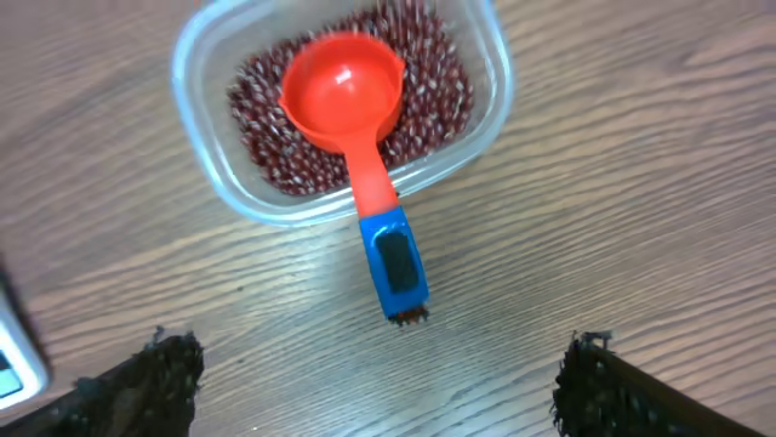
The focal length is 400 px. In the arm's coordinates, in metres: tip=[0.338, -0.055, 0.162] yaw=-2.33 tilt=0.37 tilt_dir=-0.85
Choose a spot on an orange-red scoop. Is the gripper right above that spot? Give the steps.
Orange-red scoop: at (346, 84)
Spot straight below the gripper: (379, 284)
Gap right in the picture ≈ -0.019 m
Gap up in the picture ≈ 0.103 m
Picture right, in the arm's axes = (cos(yaw), sin(yaw)) = (cos(-2.33), sin(-2.33)) = (-0.688, -0.725)
Picture up, in the arm's axes = (-sin(yaw), cos(yaw)) = (0.725, -0.688)
Move = gap right × picture right + gap up × picture up = -0.019 × (-0.688, -0.725) + 0.103 × (0.725, -0.688) = (0.088, -0.057) m
New position = tip + move = (0.338, -0.055) + (0.088, -0.057) = (0.426, -0.112) m
Distance to move = √(0.088² + (-0.057)²) = 0.105 m
Lined up (within 0.02 m)? 0.105 ≥ 0.02, so no
